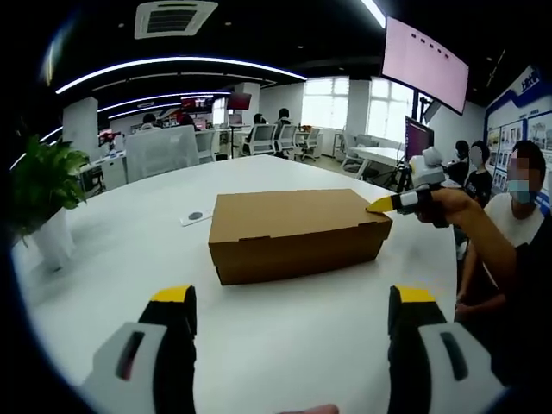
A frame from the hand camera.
> how far away is point 366,219 from the camera in this shot
285 millimetres.
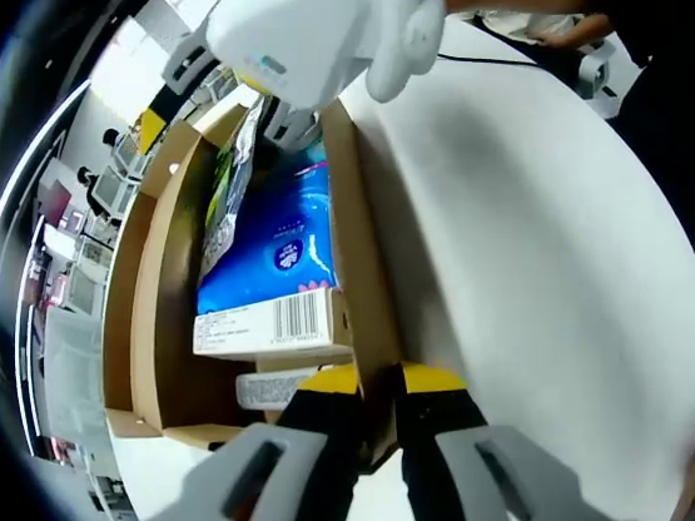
> how far away is point 242,345 from the camera in this shot
140 millimetres.
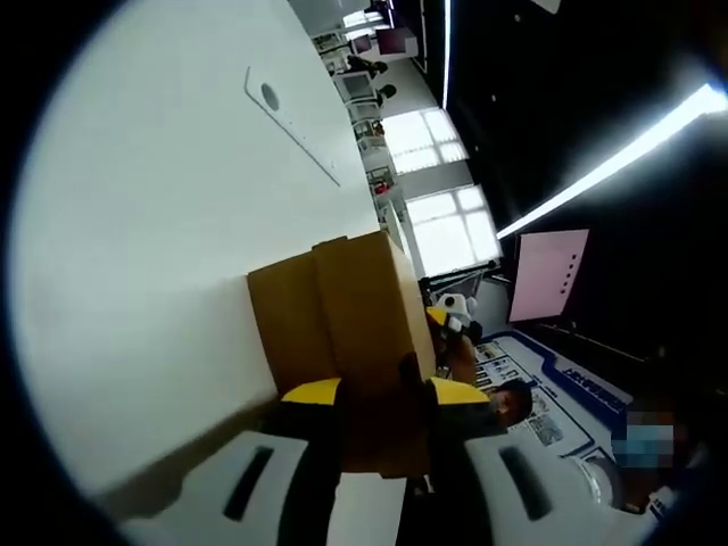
> how far away is point 229,294 from the camera in this shot
121 millimetres.
